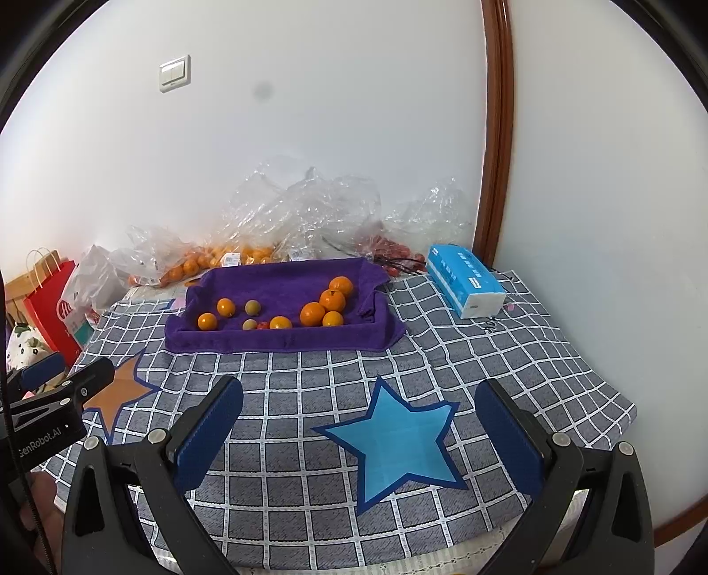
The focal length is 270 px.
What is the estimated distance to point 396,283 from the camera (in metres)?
0.524

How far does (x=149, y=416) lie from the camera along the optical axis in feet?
0.855

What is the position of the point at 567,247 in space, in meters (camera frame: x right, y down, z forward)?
(0.419, -0.109, 0.423)

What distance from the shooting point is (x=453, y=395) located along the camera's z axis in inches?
12.31

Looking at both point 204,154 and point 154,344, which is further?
point 204,154

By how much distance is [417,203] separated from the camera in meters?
0.647

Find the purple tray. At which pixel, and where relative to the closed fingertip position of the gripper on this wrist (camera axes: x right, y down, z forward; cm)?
(283, 341), offset (-10.9, 2.1, 24.8)

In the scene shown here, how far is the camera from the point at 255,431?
27.2 cm

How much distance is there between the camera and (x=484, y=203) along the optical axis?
2.146 feet

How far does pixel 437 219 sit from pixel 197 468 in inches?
24.36

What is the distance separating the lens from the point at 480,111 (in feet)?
1.730

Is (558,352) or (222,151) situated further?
(222,151)

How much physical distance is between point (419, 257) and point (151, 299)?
24.29 inches

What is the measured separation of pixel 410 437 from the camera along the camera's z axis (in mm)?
272

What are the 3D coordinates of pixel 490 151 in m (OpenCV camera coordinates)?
(0.340, -0.388, 0.568)

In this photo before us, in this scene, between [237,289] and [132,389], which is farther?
[237,289]

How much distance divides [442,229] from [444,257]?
0.165 m

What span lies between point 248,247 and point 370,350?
0.387m
